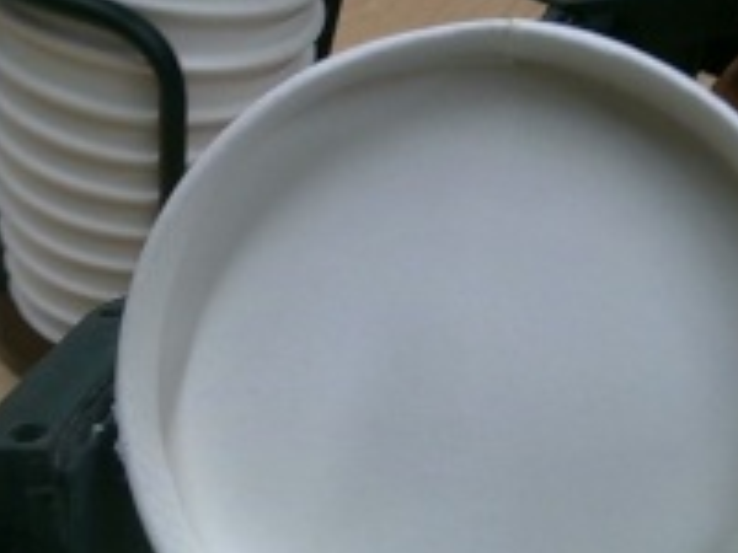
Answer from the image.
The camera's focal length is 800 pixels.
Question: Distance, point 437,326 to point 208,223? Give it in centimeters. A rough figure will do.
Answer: 2 cm

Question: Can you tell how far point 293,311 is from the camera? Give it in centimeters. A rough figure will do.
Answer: 7 cm

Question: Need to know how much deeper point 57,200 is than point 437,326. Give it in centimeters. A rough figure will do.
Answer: 14 cm

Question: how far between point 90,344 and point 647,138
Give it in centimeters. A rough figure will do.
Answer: 6 cm

